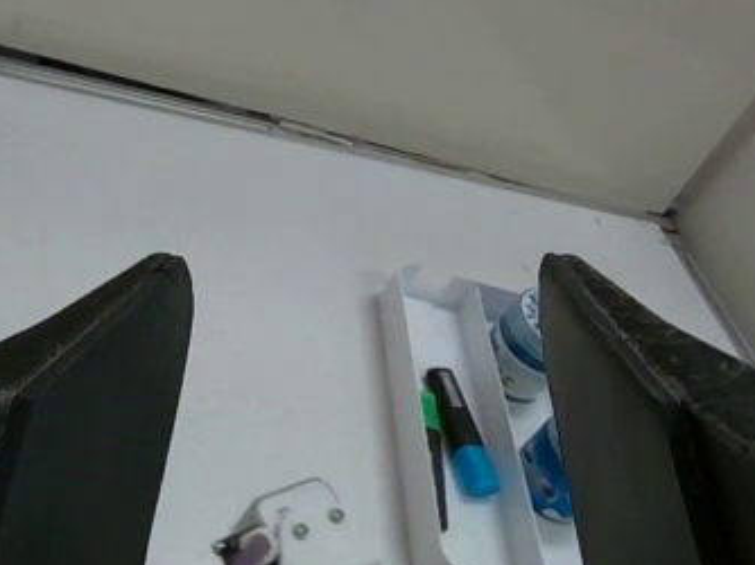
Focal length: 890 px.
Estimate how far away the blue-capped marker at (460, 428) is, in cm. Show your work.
True span ≈ 10.2 cm
Endpoints: (440, 368), (483, 497)
Span in pixels = √((483 − 440)² + (497 − 368)²) = 136 px
Distance = focal length × true span / span in pixels = 890 × 10.2 / 136 = 66.8 cm
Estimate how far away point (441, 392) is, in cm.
66.5
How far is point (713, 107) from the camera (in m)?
1.037
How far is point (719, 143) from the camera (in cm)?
108.5
